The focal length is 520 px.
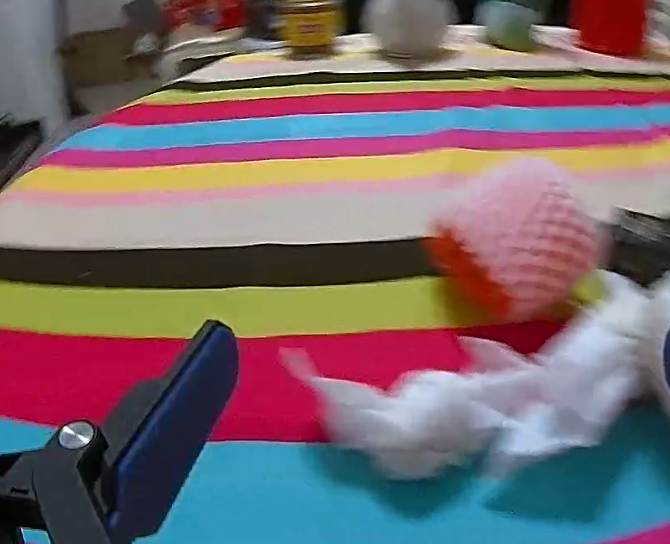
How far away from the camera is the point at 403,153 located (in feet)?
1.42

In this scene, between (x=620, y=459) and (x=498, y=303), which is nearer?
(x=620, y=459)

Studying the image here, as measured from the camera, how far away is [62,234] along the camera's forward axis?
36.2 centimetres

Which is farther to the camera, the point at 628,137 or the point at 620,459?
the point at 628,137

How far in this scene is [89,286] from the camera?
0.31 metres

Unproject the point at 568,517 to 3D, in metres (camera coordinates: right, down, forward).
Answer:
(0.081, 0.098, 0.167)

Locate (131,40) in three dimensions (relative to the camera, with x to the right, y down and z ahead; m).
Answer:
(-1.589, -1.589, 3.347)

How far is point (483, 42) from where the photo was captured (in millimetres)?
755

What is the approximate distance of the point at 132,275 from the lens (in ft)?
1.04

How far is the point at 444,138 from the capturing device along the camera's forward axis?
453 mm

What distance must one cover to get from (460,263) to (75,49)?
13.293ft

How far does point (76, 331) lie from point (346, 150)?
0.909 ft

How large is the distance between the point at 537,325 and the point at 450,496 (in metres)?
0.11

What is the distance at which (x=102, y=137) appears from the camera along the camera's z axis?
0.52m

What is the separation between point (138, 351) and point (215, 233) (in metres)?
0.12

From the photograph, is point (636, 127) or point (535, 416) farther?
point (636, 127)

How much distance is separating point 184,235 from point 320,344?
0.484ft

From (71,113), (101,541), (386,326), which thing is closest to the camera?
(101,541)

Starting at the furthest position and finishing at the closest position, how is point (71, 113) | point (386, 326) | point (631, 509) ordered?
1. point (71, 113)
2. point (386, 326)
3. point (631, 509)

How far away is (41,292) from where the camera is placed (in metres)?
0.31

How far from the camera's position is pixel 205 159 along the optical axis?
0.45 meters

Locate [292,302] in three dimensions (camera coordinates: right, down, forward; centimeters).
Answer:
(-2.4, 1.7, 28.9)

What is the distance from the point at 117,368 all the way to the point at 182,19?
10.696 feet
